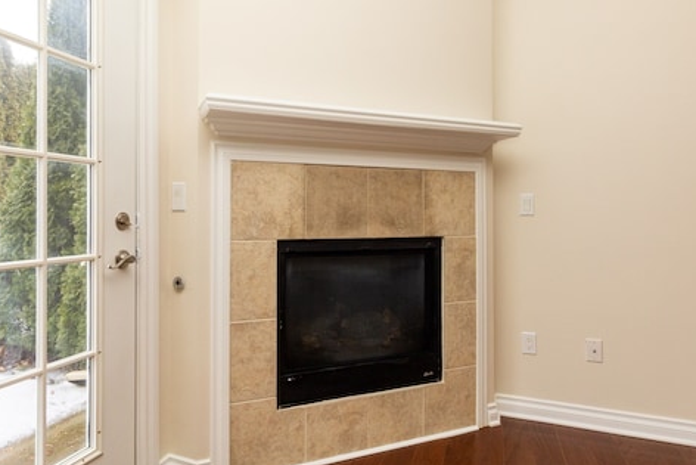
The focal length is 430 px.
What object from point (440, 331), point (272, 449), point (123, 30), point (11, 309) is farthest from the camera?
point (440, 331)

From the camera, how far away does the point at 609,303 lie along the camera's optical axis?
7.38ft

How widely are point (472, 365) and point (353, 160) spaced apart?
3.90 feet

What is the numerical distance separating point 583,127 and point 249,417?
82.5 inches

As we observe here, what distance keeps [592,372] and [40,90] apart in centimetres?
264

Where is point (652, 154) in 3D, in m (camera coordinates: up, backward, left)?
(0.38, -2.16, -1.45)

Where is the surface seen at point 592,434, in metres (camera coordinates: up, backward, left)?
(-0.98, -2.21, -1.18)

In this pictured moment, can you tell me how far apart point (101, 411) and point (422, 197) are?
5.09 feet

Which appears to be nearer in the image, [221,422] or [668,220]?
[221,422]

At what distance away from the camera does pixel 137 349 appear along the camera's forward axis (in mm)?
1515

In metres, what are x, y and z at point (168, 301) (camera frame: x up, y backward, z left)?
(-0.27, -1.61, 0.70)

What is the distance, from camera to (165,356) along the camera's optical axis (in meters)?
1.62

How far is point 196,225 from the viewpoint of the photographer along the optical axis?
1.59 meters

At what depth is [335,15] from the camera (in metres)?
1.77

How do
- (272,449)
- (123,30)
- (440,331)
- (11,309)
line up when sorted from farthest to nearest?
(440,331), (272,449), (123,30), (11,309)

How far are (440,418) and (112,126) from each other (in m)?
1.91

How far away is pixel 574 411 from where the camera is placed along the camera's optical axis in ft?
7.52

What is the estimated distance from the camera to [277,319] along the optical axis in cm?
175

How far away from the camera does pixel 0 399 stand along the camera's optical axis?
1.08 metres

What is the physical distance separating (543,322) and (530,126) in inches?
40.7

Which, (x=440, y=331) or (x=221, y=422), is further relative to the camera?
(x=440, y=331)

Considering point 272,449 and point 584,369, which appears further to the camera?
point 584,369

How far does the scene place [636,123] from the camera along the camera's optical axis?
218 cm
